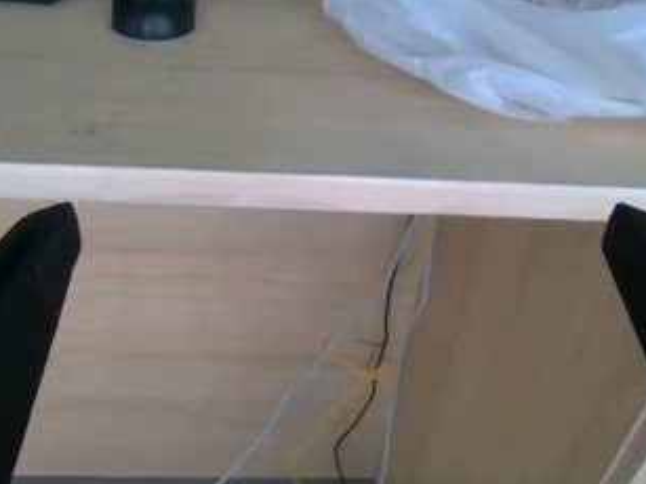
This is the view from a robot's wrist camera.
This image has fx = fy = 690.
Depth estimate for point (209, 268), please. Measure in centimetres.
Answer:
Approx. 97.3 centimetres.
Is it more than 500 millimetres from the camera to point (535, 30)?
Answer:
No.
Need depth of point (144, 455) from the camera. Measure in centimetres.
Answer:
Approx. 121.1 centimetres.
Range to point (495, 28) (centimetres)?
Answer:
Approx. 36.8 centimetres.
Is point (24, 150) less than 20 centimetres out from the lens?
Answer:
No.
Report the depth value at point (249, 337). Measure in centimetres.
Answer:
Approx. 105.3 centimetres.
